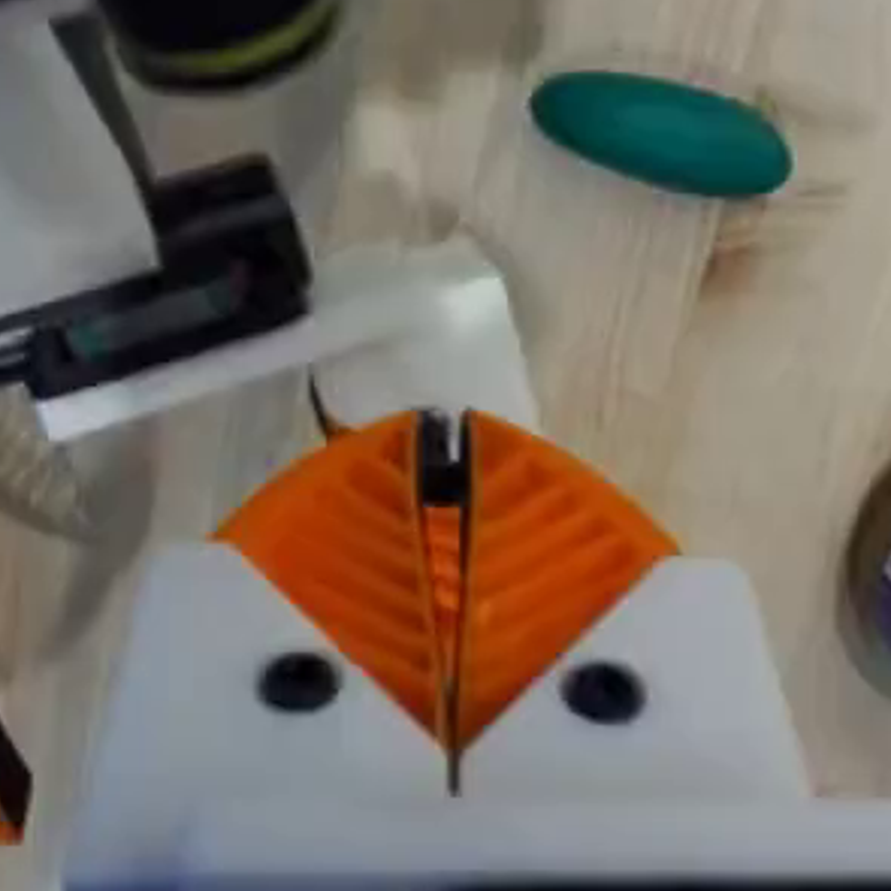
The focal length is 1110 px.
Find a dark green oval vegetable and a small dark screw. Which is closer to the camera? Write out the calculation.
Dark green oval vegetable: at (662, 131), depth: about 35.4 cm
Small dark screw: at (602, 693), depth: about 12.7 cm
Compare the depths: 12.7 < 35.4
Closer to the camera: small dark screw
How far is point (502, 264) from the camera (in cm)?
39.2
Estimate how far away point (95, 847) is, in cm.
10.5
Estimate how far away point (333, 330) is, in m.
0.192
